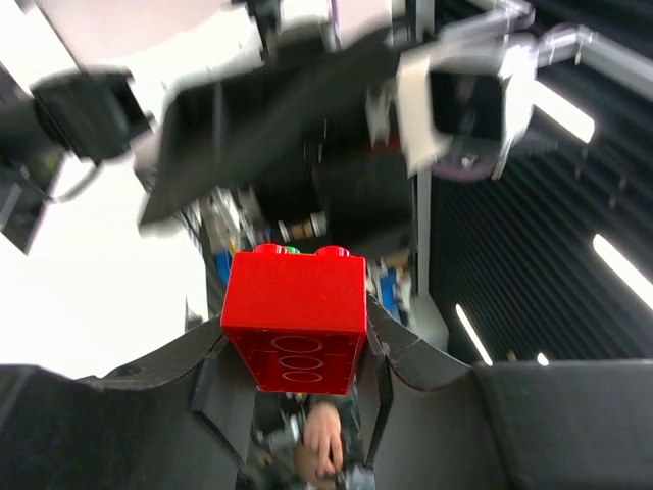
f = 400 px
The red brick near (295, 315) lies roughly 6 centimetres from the fingertips.
